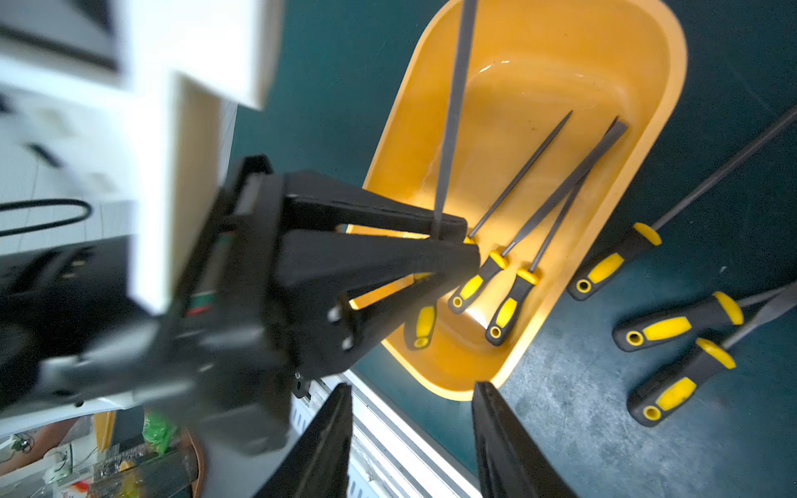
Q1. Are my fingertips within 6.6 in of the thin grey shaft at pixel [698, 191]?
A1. No

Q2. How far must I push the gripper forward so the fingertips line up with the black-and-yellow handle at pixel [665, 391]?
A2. Estimated 5.6 cm.

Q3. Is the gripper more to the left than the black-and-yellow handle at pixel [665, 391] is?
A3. Yes

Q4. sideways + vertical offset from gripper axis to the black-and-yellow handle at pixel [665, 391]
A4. It's 16.4 cm right and 6.4 cm down in the gripper's frame.

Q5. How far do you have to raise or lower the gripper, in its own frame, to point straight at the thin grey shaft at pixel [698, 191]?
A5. For the arm to point straight at the thin grey shaft at pixel [698, 191], its up/down shift in the gripper frame is 4.0 cm up.

